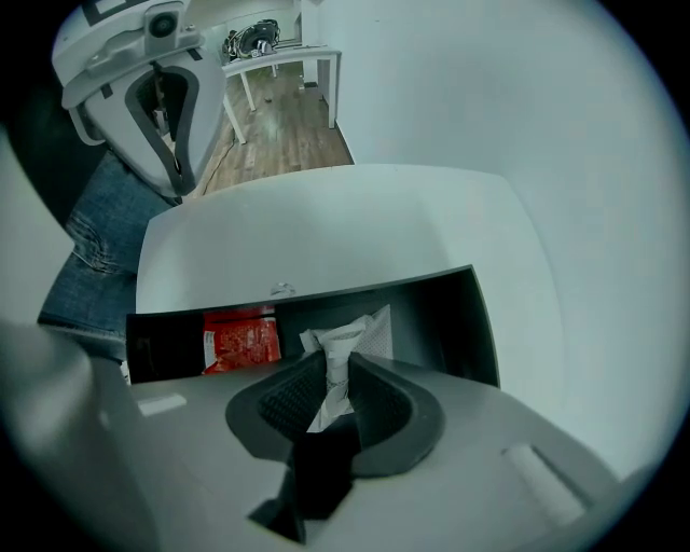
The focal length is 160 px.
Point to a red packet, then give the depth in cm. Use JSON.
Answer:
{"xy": [240, 339], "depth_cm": 10.9}

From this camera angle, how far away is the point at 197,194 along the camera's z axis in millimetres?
1070

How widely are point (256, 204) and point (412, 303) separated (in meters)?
0.18

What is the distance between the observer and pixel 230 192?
0.516ft

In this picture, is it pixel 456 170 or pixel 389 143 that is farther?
pixel 389 143

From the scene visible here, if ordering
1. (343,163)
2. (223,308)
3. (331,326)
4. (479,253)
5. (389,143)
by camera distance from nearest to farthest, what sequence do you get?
(223,308) → (331,326) → (479,253) → (389,143) → (343,163)

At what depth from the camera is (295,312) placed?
119 mm

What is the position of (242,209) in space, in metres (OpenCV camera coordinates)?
(-0.106, -0.067, 0.151)

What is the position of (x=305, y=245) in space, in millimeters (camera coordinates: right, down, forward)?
(-33, -25, 145)

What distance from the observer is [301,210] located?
0.15 m

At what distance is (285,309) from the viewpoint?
99 millimetres

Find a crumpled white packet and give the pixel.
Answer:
(345, 347)

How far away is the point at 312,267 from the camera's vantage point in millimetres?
140

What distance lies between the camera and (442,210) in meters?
0.17

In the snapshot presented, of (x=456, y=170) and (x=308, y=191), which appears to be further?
(x=456, y=170)

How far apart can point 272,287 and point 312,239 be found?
0.06m

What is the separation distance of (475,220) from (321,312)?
0.715ft

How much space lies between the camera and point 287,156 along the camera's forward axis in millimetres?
1212

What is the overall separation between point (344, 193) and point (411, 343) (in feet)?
0.52
